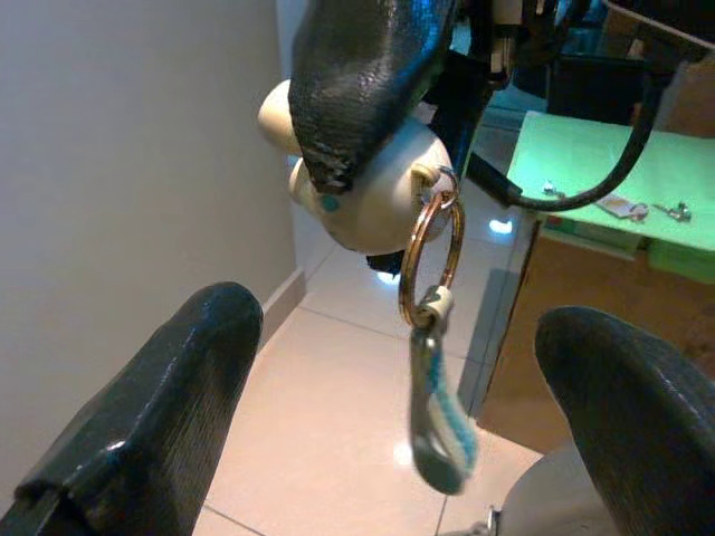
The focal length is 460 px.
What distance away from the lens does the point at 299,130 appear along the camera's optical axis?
84 mm

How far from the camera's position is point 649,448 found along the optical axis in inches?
2.70

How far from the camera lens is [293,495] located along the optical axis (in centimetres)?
84.5

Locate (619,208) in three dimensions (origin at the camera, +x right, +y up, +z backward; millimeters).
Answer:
(355, 80, -620)

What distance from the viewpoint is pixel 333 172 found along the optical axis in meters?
0.083

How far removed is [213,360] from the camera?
76 mm

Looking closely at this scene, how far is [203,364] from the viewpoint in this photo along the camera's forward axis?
7.2 cm

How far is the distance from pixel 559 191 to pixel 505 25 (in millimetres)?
583

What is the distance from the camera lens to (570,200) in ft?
0.624

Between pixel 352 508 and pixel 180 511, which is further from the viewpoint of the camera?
pixel 352 508

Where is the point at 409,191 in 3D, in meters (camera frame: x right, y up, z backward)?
(0.010, 0.015, -0.092)

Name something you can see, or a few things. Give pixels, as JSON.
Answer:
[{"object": "blue-and-white strap", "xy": [438, 420]}, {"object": "gold ring", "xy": [429, 259]}]

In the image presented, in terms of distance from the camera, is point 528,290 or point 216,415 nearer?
point 216,415

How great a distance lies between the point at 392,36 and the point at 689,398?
2.98 inches

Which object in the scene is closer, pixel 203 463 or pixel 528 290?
pixel 203 463

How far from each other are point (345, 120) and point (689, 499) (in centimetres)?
7.7

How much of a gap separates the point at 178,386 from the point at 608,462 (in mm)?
71

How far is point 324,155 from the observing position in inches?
3.24
